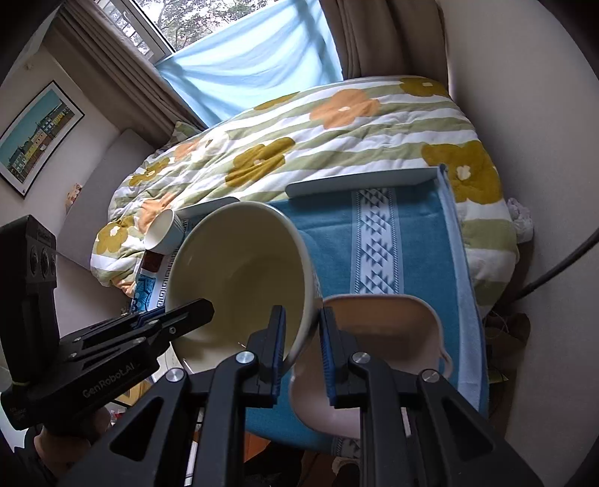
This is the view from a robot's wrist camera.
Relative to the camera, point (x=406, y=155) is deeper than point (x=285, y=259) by 414 mm.
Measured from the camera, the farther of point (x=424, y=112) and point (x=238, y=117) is point (x=238, y=117).
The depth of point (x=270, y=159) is 787 mm.
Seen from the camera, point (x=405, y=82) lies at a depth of 698 mm.
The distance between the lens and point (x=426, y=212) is 288 mm.
